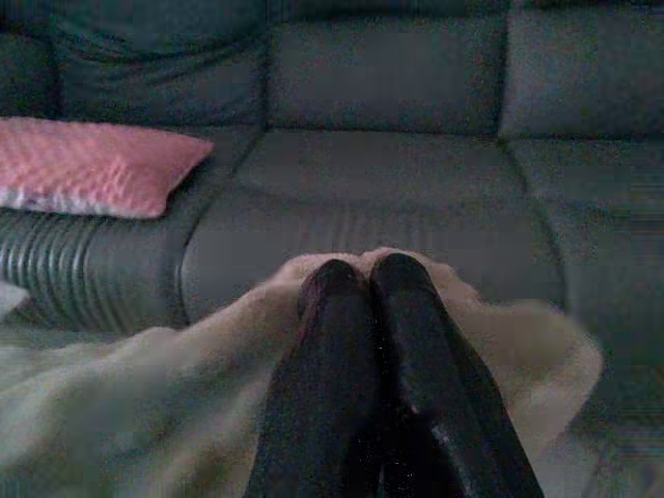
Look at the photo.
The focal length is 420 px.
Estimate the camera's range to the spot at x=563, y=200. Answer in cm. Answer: 68.4 cm or so.
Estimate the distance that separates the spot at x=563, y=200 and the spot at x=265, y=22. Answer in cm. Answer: Roughly 72.8 cm.
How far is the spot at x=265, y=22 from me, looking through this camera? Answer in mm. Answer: The depth is 941 mm.
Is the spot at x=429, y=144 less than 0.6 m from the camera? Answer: no
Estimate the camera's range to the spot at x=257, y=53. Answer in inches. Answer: That's 37.6 in.
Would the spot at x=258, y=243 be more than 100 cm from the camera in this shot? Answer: no
